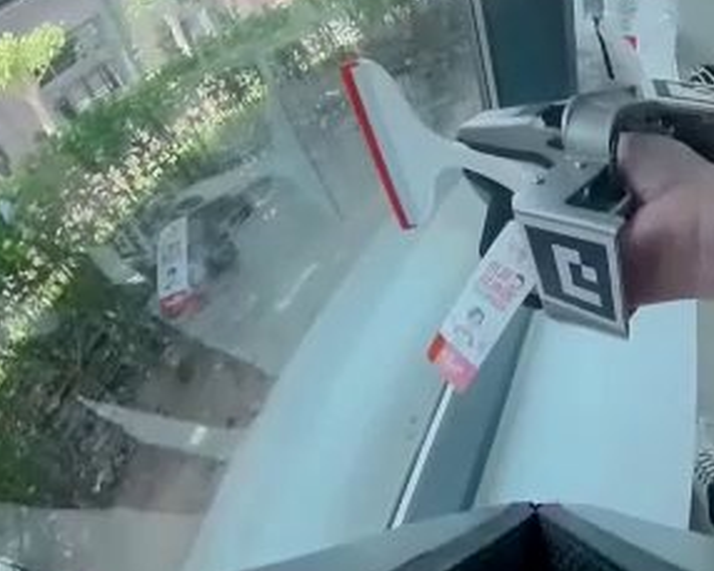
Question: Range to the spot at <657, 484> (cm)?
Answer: 33.7 centimetres

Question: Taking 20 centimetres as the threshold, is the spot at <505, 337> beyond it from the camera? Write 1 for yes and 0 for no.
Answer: 1

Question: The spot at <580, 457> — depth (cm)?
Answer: 42.0 centimetres

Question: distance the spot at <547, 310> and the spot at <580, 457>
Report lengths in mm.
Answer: 387 millimetres

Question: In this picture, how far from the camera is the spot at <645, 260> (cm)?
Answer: 12.4 centimetres

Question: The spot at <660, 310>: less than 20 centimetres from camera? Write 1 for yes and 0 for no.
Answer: 0

